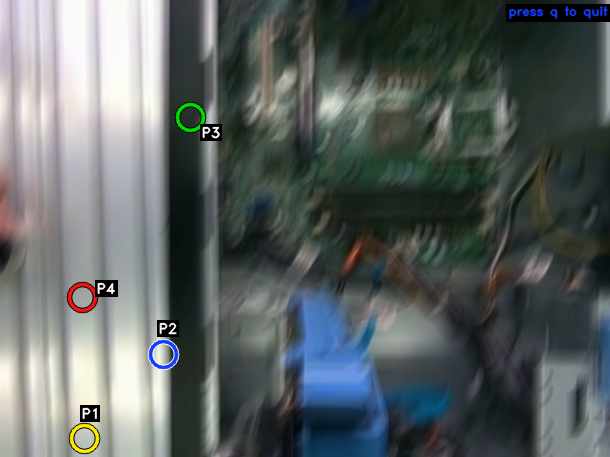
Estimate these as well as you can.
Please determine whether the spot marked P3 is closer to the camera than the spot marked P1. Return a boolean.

True

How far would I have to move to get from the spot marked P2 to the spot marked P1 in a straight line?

Straight line: 10.7 centimeters.

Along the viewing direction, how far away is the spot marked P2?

44.2 centimeters, roughly.

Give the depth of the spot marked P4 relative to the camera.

Maybe 44.3 centimeters.

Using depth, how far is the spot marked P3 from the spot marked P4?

approx 25.5 centimeters

